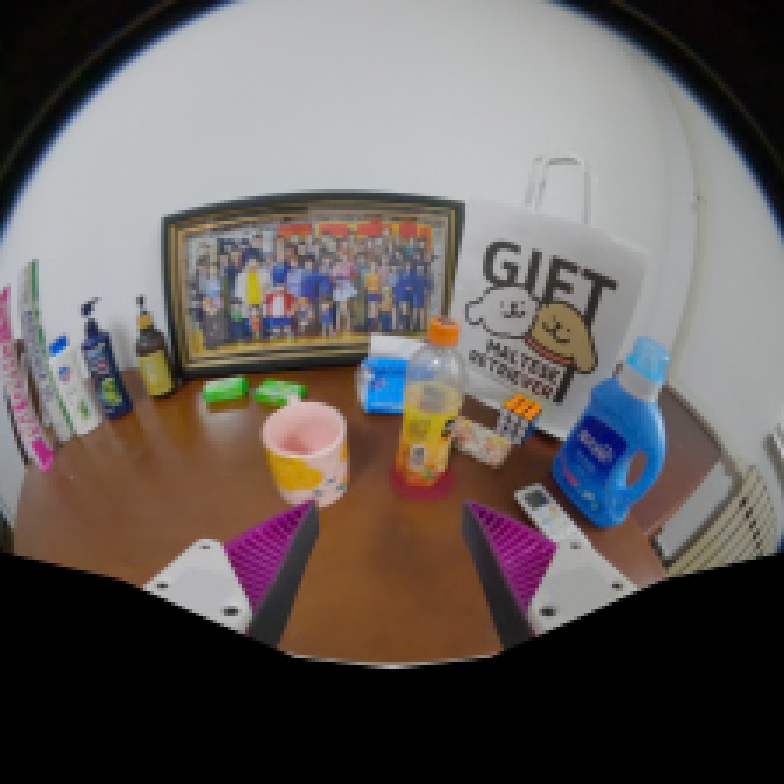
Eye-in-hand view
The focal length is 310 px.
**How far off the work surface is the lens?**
12.4 inches

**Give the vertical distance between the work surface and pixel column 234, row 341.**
2.9 inches

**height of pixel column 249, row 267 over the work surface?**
8.4 inches

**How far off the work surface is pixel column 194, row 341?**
3.3 inches

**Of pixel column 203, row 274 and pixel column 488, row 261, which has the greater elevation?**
pixel column 488, row 261

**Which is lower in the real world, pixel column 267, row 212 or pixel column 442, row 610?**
pixel column 442, row 610

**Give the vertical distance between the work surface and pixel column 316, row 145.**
18.4 inches

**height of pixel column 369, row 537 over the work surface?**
0.0 inches

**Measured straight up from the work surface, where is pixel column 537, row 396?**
2.4 inches

